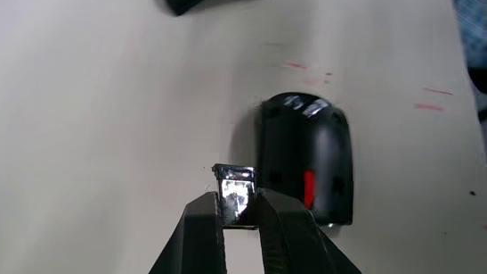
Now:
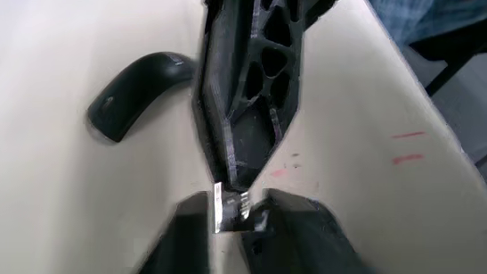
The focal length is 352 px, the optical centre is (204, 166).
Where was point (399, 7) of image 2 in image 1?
[474, 23]
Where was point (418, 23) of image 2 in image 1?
[486, 50]
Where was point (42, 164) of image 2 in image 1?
[105, 13]
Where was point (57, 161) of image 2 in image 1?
[119, 14]
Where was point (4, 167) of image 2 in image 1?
[71, 5]
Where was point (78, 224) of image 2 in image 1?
[123, 65]
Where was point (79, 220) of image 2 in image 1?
[125, 63]
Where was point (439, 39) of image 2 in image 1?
out of view
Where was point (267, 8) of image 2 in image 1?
moved
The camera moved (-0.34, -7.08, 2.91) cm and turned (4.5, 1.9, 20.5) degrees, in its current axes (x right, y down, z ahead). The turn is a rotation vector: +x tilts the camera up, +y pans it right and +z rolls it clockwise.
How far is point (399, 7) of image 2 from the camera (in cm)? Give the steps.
Match in image 1: (474, 23)
Lens distortion: too large to triangulate
Depth ≈ 66.3 cm
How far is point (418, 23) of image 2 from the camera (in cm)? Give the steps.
Match in image 1: (486, 50)
Lens distortion: too large to triangulate
Depth ≈ 76.2 cm
